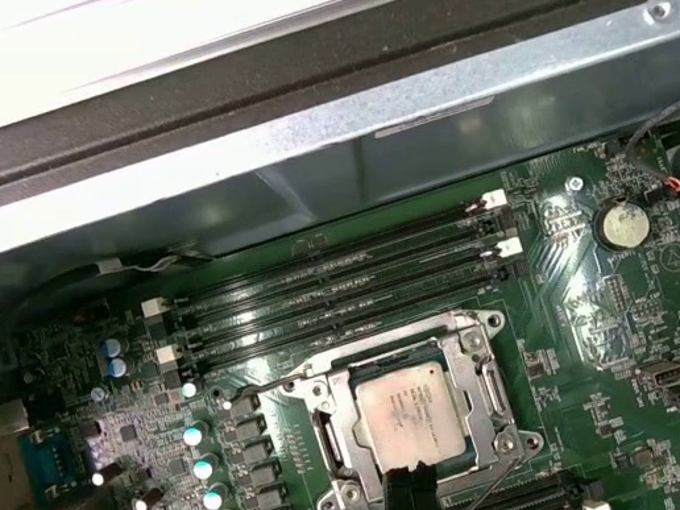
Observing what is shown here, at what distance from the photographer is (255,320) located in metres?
0.231

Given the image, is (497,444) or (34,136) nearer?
(34,136)

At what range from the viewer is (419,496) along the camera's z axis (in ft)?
0.420

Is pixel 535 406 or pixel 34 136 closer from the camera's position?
pixel 34 136

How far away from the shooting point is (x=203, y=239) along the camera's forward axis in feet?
0.678

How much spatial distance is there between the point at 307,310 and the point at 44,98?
0.578 ft

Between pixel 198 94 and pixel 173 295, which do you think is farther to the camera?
pixel 173 295

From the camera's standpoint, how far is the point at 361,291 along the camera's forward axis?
228mm

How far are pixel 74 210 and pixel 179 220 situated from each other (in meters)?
0.085

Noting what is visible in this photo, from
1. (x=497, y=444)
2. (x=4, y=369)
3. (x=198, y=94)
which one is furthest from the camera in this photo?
(x=497, y=444)

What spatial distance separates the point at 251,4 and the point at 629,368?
0.249 m

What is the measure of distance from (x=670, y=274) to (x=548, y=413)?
81 millimetres

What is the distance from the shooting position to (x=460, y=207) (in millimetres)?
225

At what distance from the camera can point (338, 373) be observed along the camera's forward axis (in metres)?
0.221

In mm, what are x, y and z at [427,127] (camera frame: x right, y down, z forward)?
(23, -33, 135)

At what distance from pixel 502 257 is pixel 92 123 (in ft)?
0.580

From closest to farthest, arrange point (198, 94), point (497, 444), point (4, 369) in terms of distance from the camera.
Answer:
point (198, 94), point (4, 369), point (497, 444)

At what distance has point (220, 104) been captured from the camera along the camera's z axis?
0.272 ft

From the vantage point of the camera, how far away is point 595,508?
200 mm

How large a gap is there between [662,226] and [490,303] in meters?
0.084

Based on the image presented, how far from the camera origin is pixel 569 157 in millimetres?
226

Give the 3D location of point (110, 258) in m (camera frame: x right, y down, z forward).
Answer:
(-0.083, 0.002, 0.192)

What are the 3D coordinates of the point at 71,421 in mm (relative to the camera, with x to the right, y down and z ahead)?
(-119, 74, 236)
